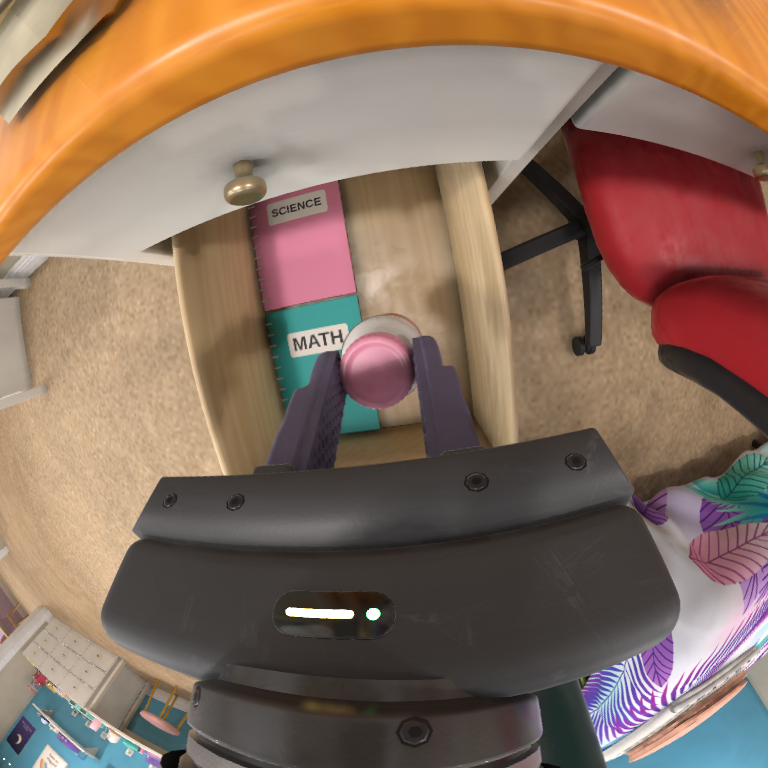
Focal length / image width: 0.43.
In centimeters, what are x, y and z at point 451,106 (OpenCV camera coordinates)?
(3.0, -12.3, 10.7)

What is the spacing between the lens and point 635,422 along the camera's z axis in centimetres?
81.0

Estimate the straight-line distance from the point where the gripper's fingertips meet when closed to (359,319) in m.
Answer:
0.293

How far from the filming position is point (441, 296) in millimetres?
431

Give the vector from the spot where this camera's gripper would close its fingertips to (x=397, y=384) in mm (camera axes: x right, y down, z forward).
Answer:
(8, 10, -14)

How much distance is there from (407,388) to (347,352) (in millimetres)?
29

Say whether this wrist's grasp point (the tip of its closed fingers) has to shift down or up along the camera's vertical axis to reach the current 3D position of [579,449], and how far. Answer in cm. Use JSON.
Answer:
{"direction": "down", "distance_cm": 2.4}

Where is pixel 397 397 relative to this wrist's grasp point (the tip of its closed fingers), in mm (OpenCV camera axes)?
(8, 16, -13)

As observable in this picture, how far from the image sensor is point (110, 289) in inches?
32.04

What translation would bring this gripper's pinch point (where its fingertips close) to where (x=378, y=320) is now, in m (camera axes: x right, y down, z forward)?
(0.000, -0.022, 0.012)

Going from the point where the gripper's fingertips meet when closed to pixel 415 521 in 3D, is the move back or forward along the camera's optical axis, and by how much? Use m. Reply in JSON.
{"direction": "back", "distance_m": 0.099}

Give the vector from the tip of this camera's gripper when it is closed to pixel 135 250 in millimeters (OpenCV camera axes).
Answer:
(-191, -94, 37)

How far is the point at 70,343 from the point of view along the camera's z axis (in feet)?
2.859

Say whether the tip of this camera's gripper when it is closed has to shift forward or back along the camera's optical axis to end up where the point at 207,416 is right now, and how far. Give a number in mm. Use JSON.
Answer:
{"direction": "forward", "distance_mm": 135}

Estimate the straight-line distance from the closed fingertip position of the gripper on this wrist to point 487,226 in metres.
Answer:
0.167

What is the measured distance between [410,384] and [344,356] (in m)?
0.030

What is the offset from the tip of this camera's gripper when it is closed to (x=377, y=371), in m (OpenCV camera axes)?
(0.000, 0.005, -0.014)

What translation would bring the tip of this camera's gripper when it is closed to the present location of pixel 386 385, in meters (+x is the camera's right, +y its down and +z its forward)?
(0.004, 0.011, -0.013)

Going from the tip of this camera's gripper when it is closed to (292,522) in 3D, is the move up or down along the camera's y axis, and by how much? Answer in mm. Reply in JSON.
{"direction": "down", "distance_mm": 37}

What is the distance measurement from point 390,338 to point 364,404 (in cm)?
3.1
